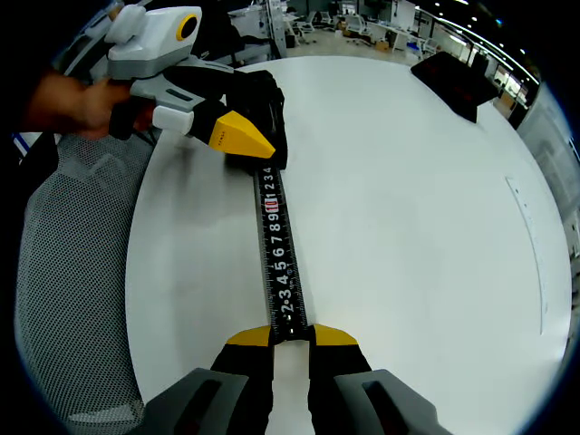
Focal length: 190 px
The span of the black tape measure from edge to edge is 0.8in.
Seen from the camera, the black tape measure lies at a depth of 4.1in.
